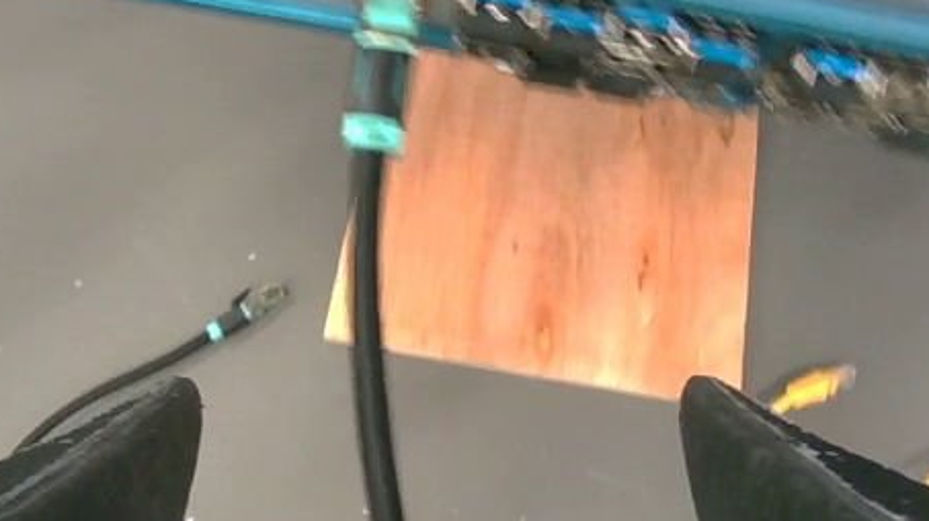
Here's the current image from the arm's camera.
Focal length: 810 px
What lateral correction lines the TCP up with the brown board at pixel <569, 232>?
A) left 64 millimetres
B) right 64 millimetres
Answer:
B)
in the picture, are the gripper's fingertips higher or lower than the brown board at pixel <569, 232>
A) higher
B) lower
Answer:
B)
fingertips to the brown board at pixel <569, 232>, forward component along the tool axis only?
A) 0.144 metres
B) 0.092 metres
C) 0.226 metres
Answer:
C)
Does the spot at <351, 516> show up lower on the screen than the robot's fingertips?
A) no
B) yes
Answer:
B)
